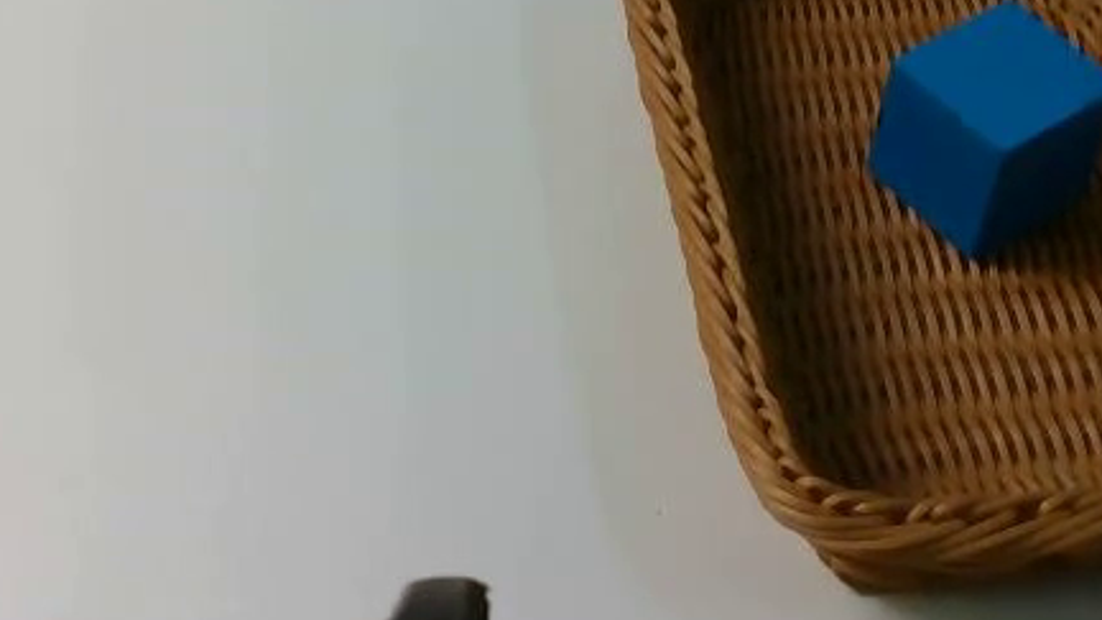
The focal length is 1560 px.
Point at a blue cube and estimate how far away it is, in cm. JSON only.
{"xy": [998, 108], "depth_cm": 47.2}
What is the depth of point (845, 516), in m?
0.375
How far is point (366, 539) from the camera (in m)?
0.449
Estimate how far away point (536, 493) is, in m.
0.459
